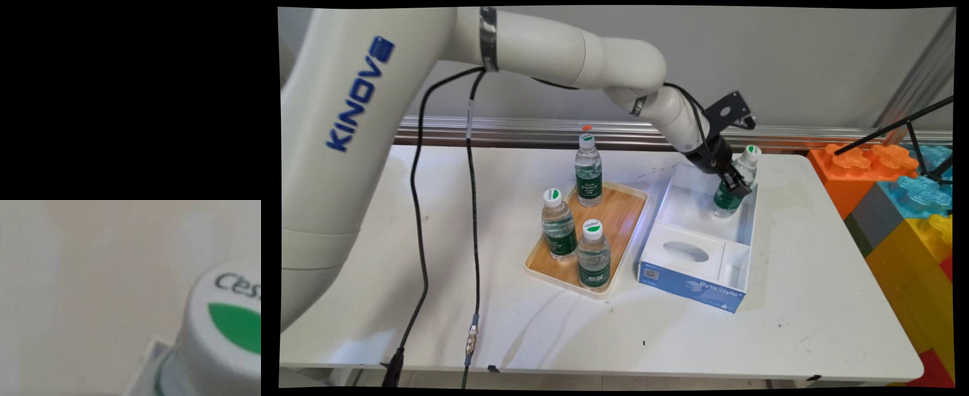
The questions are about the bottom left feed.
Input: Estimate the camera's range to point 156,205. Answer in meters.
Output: Estimated at 0.396 m.
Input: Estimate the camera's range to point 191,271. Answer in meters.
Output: Estimated at 0.363 m.
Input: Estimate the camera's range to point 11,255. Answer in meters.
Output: Estimated at 0.374 m.
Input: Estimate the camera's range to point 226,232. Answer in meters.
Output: Estimated at 0.381 m.
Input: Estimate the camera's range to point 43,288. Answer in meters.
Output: Estimated at 0.359 m.
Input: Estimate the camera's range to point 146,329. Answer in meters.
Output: Estimated at 0.340 m.
